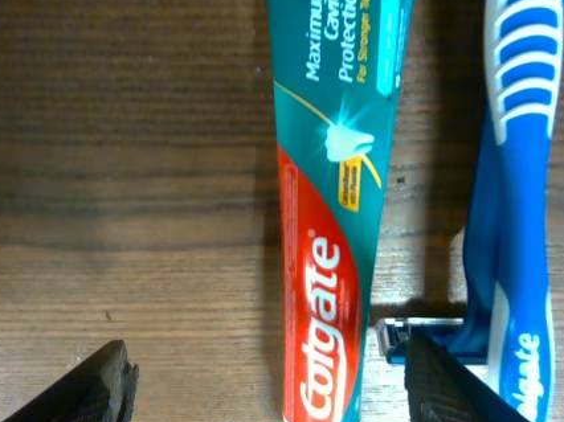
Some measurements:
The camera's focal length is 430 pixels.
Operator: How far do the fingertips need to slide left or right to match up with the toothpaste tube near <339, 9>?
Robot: It's 1.7 centimetres to the right.
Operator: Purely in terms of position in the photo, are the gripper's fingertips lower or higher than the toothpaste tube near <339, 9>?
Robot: In the photo, the gripper's fingertips appear lower than the toothpaste tube near <339, 9>.
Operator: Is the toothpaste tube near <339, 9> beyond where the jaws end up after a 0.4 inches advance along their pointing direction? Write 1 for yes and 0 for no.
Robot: 1
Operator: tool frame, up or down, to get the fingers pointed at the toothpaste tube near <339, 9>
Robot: Move up.
